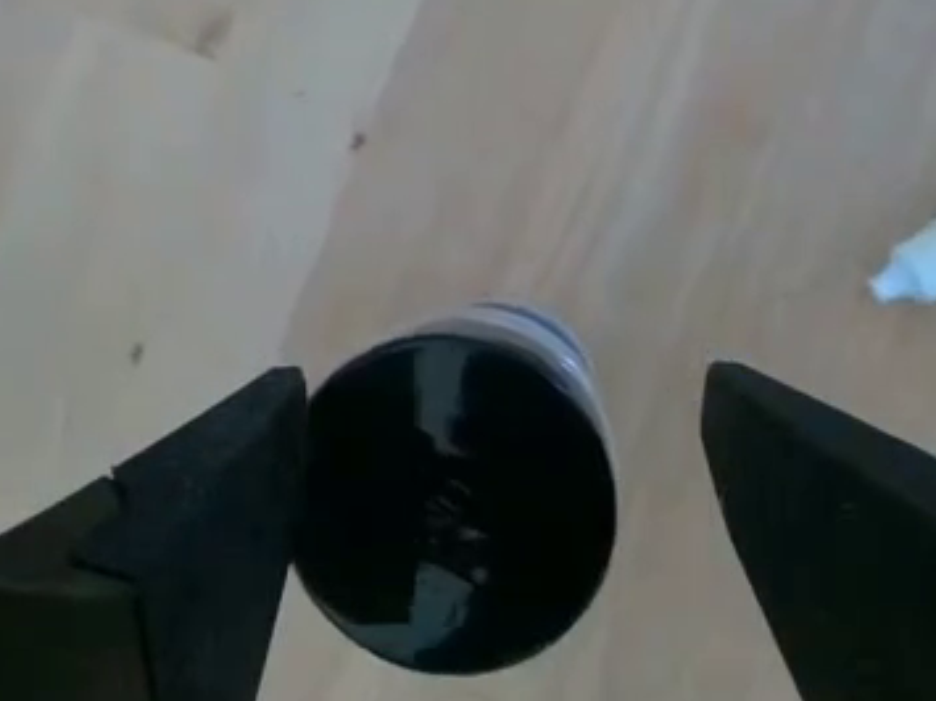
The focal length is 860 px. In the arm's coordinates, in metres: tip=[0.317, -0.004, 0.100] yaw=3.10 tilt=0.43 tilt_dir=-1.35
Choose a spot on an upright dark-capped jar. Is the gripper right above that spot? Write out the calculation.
Upright dark-capped jar: pixel (454, 480)
Going straight down, the gripper lands at: (501, 389)
Error right in the picture ≈ -0.006 m
Error up in the picture ≈ -0.012 m
Picture right, in the arm's axes = (cos(yaw), sin(yaw)) = (cos(3.10), sin(3.10)) = (-0.999, 0.042)
Picture up, in the arm's axes = (-sin(yaw), cos(yaw)) = (-0.042, -0.999)
Move = error right * picture right + error up * picture up = -0.006 * (-0.999, 0.042) + (-0.012) * (-0.042, -0.999) = (0.006, 0.012) m
New position = tip + move = (0.317, -0.004) + (0.006, 0.012) = (0.323, 0.008) m
Length of the move = sqrt(0.006^2 + 0.012^2) = 0.013 m
Lined up (within 0.02 m)? 0.013 < 0.02, so yes
